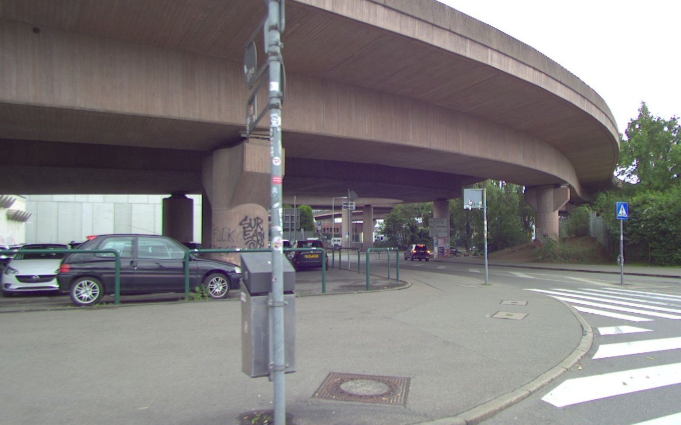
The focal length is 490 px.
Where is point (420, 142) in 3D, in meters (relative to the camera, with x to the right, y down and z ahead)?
(3.50, -2.95, 21.32)

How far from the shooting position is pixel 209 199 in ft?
60.2

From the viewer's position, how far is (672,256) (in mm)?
28565

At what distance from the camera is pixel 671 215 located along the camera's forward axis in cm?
2891

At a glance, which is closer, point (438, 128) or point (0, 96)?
point (0, 96)

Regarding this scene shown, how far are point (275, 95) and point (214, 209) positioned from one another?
14.3m

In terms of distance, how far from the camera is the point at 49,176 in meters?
25.4

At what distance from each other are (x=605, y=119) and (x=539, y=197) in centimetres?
1452

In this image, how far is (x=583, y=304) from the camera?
1054 centimetres

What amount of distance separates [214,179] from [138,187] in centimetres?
1556

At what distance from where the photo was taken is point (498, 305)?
9451mm

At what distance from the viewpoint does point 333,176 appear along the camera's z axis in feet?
108

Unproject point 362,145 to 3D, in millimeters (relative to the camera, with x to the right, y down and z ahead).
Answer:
(943, -2682, 20573)

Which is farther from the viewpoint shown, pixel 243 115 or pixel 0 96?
pixel 243 115

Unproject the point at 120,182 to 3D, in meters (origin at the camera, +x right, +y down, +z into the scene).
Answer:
(-12.35, -1.60, 28.59)

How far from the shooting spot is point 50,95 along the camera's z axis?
520 inches

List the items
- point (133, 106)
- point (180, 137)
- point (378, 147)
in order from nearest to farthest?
point (133, 106)
point (180, 137)
point (378, 147)

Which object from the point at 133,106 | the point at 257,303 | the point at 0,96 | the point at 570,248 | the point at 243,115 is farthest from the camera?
the point at 570,248

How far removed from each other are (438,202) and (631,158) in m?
25.2

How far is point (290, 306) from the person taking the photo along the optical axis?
888 centimetres

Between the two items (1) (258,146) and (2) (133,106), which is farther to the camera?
(1) (258,146)

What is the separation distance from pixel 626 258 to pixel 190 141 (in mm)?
29301

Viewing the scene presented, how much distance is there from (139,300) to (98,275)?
137cm
